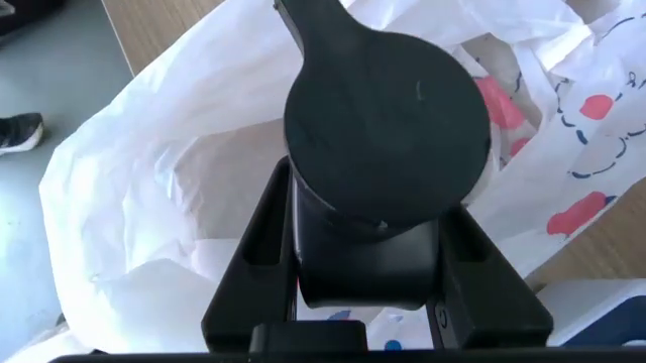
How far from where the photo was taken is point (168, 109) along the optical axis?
0.201 m

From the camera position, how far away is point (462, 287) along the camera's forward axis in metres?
0.074

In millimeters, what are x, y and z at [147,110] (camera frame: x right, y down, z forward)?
(-104, -42, 194)

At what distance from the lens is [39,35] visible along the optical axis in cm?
134.6

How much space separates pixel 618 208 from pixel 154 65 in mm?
302

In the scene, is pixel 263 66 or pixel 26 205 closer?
pixel 263 66

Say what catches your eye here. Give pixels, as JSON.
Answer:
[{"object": "can", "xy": [385, 151]}, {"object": "bag", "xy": [172, 202]}]

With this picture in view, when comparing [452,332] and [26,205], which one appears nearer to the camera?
[452,332]

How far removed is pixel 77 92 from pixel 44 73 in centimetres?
16.2

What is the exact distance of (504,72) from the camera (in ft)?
0.672

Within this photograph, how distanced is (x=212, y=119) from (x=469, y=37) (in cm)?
18.0

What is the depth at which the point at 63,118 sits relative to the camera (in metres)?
1.250

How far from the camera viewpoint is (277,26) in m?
0.208

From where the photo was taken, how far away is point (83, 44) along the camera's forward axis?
52.41 inches

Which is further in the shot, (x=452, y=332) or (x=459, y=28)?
(x=459, y=28)

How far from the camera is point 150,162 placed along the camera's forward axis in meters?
0.210

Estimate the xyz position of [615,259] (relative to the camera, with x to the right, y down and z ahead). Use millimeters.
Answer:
(176, 48, 198)

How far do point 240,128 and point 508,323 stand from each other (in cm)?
21.0
